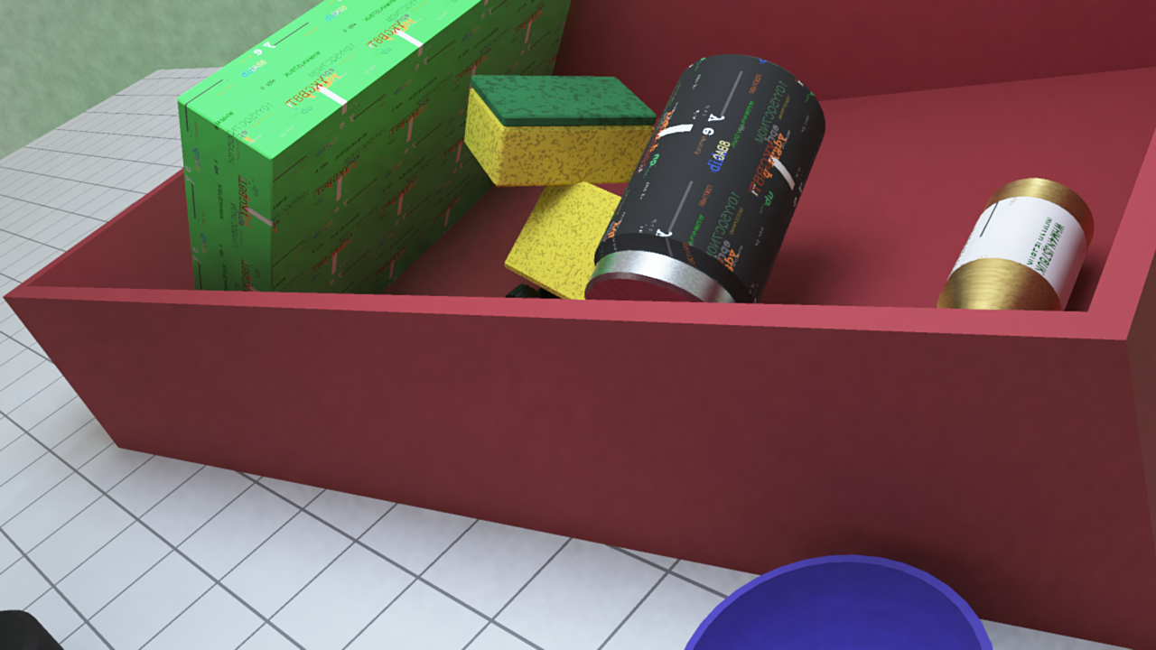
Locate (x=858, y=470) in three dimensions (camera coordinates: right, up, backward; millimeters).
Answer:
(89, -46, -344)

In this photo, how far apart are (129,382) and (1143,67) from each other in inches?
23.45

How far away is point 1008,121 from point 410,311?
0.378 metres

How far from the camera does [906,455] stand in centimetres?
32.8

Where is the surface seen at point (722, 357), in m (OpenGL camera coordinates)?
(0.046, -0.010, -0.344)

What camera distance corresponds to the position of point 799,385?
33.3cm

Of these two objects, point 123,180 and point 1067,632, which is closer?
point 1067,632

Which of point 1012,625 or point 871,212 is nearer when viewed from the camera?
point 1012,625

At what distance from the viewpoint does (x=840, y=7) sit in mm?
676

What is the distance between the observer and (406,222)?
27.63 inches

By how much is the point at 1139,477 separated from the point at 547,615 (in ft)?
0.751

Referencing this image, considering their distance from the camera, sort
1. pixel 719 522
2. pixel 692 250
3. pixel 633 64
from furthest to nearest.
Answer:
pixel 633 64 → pixel 692 250 → pixel 719 522

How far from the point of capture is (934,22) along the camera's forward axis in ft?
2.135

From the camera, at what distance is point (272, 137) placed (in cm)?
51.6

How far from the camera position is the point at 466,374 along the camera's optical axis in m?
0.427

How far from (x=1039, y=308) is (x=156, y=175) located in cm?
104.4

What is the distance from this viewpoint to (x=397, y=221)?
0.688 m
